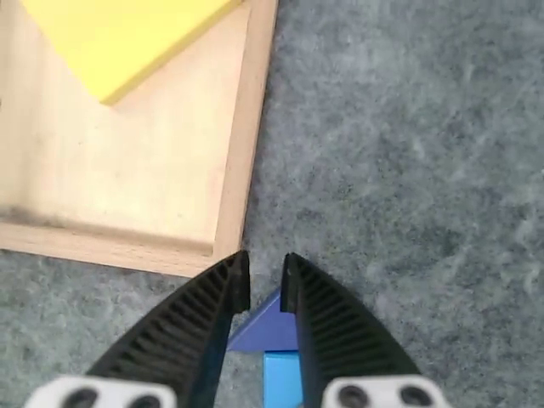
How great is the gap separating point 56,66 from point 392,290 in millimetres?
166

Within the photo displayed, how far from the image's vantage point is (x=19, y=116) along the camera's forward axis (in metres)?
0.159

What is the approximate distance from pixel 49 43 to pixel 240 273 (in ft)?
0.405

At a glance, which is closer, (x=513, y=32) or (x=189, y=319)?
(x=189, y=319)

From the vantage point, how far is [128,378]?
0.254 ft

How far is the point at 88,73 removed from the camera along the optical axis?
0.150 metres

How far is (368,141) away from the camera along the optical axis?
159 millimetres

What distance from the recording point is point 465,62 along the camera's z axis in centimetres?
15.7

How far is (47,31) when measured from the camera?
15.0cm

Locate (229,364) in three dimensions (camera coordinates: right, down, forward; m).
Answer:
(-0.017, 0.070, 0.165)

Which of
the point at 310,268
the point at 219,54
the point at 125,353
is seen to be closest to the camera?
the point at 125,353

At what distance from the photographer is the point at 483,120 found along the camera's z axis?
15.8cm

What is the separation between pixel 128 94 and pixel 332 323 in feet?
0.390

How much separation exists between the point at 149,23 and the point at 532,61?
15.3 centimetres

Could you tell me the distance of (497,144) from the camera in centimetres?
15.8

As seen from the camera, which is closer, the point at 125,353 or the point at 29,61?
the point at 125,353

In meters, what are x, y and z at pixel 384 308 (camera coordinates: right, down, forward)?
(0.049, 0.046, 0.163)
